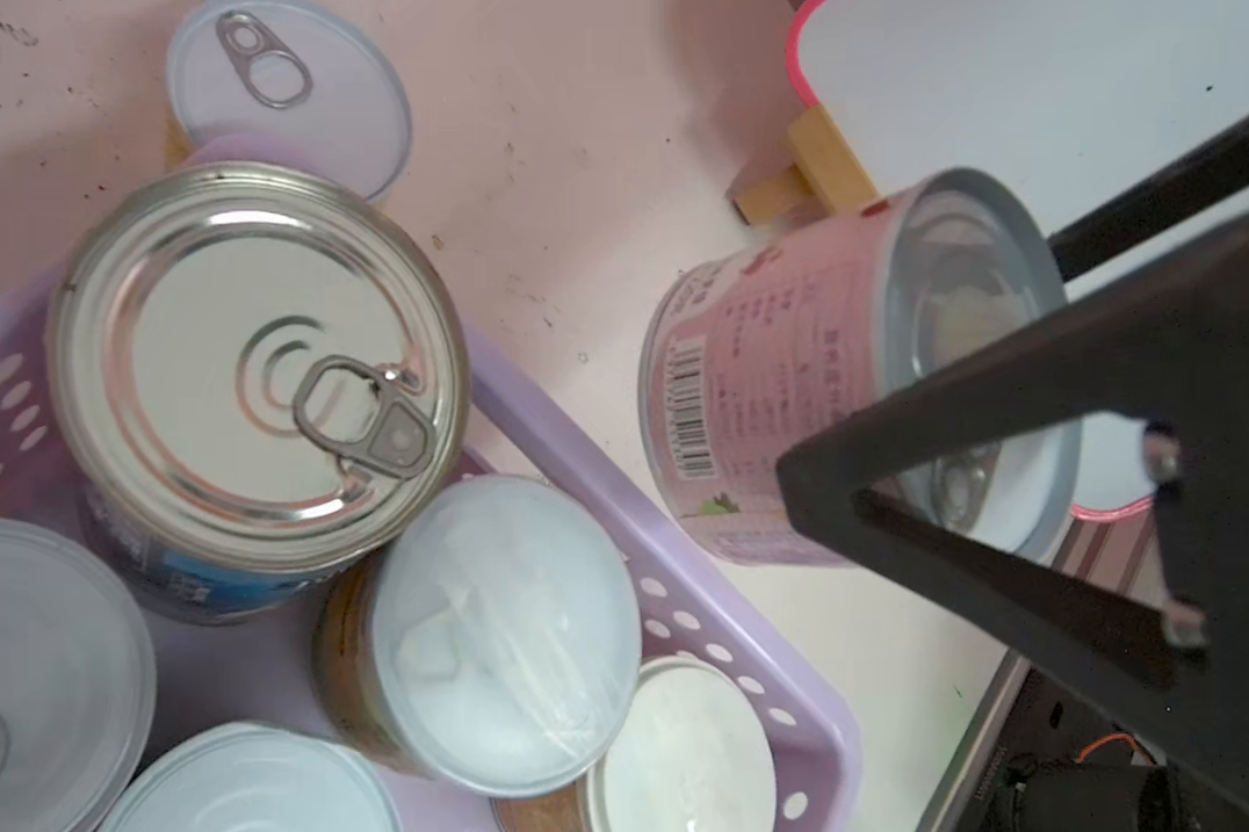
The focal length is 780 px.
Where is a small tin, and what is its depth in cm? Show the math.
Pixel: (260, 374)
Endpoints: (203, 164), (314, 584)
Size in the image = √((314 - 203)² + (584 - 164)²) = 434 px
Actual size ≈ 8.7 cm
Depth = focal length · actual size / size in the image = 780 · 8.7 / 434 = 15.6 cm
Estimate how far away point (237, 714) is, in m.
0.242
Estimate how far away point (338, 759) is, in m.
0.194
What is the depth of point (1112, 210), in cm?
16.9
